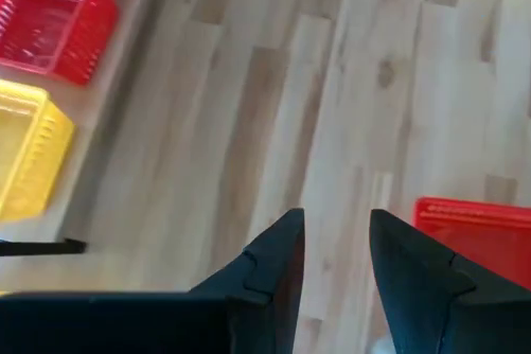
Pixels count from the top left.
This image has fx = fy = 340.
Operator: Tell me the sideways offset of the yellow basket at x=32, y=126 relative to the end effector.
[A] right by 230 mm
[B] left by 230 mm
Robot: B
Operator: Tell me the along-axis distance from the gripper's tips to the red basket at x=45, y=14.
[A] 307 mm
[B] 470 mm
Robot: A
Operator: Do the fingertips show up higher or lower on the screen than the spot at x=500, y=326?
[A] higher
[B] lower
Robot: A
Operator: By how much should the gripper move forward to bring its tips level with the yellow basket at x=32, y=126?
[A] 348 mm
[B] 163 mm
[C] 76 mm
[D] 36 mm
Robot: B
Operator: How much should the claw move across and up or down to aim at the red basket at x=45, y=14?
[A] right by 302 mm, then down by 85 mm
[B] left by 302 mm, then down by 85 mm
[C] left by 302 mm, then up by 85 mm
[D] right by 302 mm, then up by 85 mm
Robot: C
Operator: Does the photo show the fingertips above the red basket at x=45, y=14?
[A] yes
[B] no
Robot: B
